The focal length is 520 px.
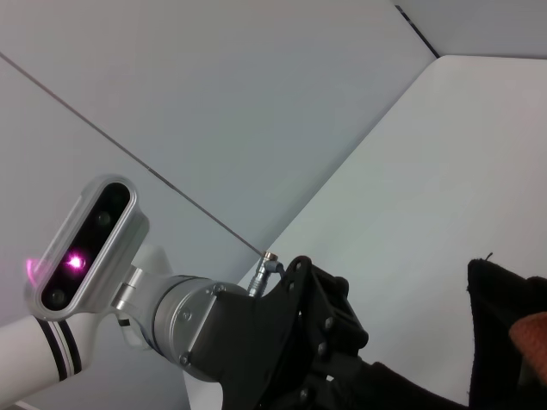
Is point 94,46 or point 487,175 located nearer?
point 487,175

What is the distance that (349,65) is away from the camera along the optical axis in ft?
2.427

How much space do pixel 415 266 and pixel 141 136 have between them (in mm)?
383

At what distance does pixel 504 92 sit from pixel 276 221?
1.168 feet

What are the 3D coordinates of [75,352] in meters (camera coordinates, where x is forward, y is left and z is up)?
(0.409, 0.153, -0.114)

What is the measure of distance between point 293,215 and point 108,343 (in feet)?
1.076

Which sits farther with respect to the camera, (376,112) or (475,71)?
(376,112)

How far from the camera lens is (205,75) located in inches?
26.88

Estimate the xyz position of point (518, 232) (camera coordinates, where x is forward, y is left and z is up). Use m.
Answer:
(0.456, -0.213, -0.024)

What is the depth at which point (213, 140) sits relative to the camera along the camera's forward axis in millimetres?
715

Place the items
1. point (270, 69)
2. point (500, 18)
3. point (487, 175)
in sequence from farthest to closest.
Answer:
1. point (270, 69)
2. point (500, 18)
3. point (487, 175)

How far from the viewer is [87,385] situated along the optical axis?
784 mm

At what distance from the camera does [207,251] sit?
76.8cm

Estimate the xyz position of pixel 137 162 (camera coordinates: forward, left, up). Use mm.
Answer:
(692, 179, 56)

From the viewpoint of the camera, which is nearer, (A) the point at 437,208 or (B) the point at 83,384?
(A) the point at 437,208

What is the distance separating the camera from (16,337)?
15.56 inches

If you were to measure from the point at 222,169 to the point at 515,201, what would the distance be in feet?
1.281

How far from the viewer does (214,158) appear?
0.724 m

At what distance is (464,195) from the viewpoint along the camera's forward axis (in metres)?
0.533

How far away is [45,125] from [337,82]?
0.389m

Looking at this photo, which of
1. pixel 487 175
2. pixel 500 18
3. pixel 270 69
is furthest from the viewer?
pixel 270 69

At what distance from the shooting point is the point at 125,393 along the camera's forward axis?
806 millimetres

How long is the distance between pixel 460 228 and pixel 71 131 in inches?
18.54
